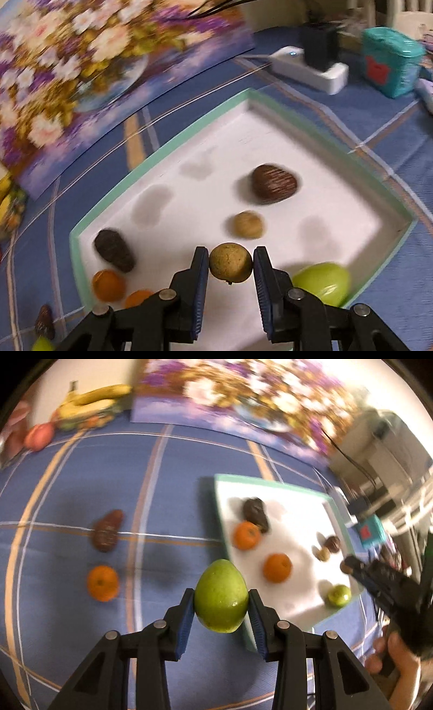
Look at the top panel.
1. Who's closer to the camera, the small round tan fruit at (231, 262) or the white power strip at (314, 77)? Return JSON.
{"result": "small round tan fruit"}
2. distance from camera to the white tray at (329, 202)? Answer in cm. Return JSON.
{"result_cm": 17.9}
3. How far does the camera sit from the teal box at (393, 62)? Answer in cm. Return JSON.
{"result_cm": 18.3}
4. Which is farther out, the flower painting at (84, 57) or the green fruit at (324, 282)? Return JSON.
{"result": "flower painting"}
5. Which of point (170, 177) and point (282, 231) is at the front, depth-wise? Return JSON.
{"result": "point (282, 231)"}
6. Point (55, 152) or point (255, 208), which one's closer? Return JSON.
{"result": "point (255, 208)"}
